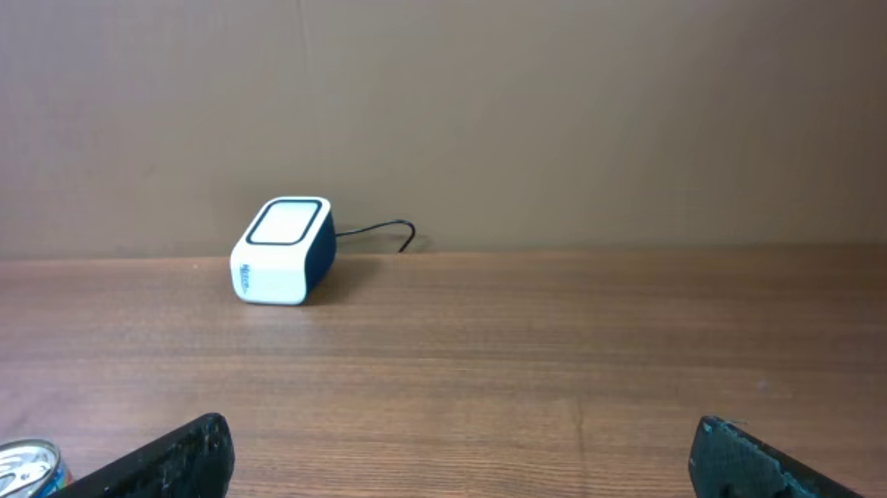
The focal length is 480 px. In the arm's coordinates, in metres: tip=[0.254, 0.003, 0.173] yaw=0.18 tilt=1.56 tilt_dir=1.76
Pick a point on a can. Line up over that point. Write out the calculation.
Can: pixel (33, 475)
Going straight down, the gripper lands: below the picture
Error right in the picture ≈ -0.271 m
Error up in the picture ≈ 0.132 m
Picture right, in the arm's axes = (cos(yaw), sin(yaw)) = (cos(0.18), sin(0.18)) = (0.984, 0.179)
Picture up, in the arm's axes = (-sin(yaw), cos(yaw)) = (-0.179, 0.984)
Move = error right × picture right + error up × picture up = -0.271 × (0.984, 0.179) + 0.132 × (-0.179, 0.984) = (-0.290, 0.081) m
Target = tip + move = (0.254, 0.003) + (-0.290, 0.081) = (-0.036, 0.084) m
Distance to move = √((-0.290)² + 0.081²) = 0.301 m
Lined up already (within 0.02 m)? 0.301 ≥ 0.02, so no
